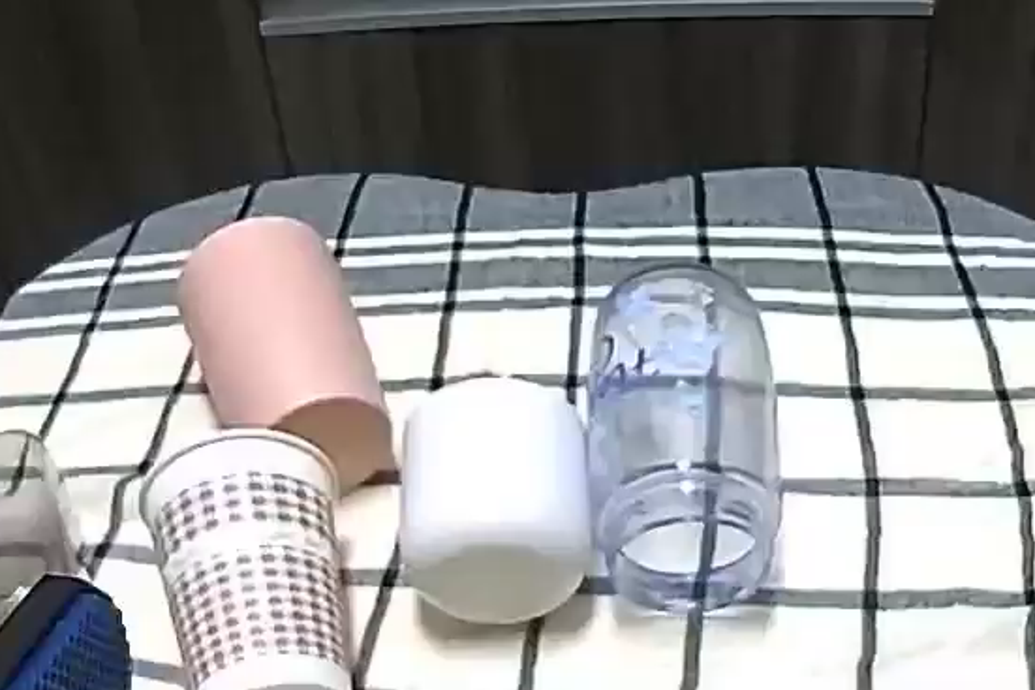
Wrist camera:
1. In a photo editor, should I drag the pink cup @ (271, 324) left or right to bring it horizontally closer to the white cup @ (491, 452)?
right
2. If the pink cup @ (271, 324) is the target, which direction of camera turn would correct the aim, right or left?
left
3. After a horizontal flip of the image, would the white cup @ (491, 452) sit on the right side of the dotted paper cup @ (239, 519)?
no
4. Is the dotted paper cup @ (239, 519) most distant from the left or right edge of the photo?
right
